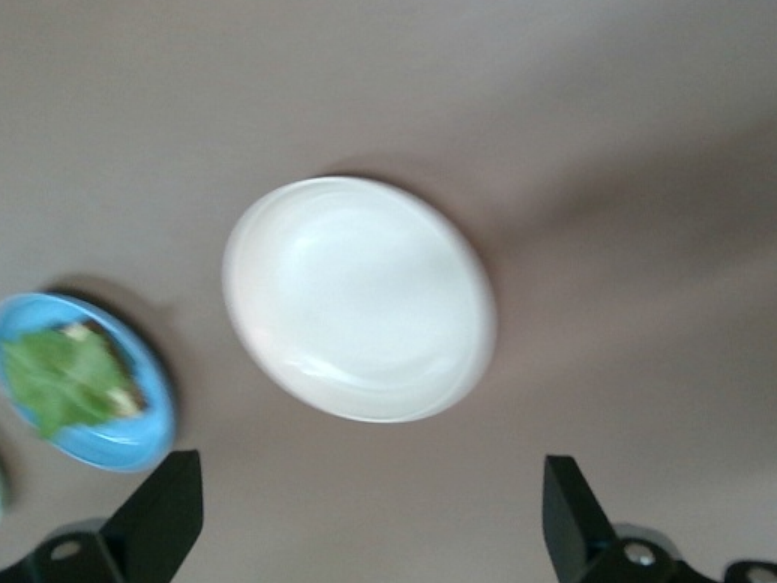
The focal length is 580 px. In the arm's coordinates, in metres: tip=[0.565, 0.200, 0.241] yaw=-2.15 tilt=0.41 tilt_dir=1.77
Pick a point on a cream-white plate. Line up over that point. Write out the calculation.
Cream-white plate: at (360, 304)
Where the gripper would land: (505, 205)
Offset right in the picture ≈ -0.106 m
Offset up in the picture ≈ -0.087 m
Picture right, in the arm's axes = (cos(yaw), sin(yaw)) = (cos(-2.15), sin(-2.15)) = (-0.547, -0.837)
Picture up, in the arm's axes = (-sin(yaw), cos(yaw)) = (0.837, -0.547)
Move = offset right × picture right + offset up × picture up = -0.106 × (-0.547, -0.837) + (-0.087) × (0.837, -0.547) = (-0.015, 0.136) m
New position = tip + move = (0.565, 0.200) + (-0.015, 0.136) = (0.550, 0.336) m
Length of the move = √((-0.015)² + 0.136²) = 0.137 m
Lined up before moving (within 0.02 m)? 0.137 ≥ 0.02, so no
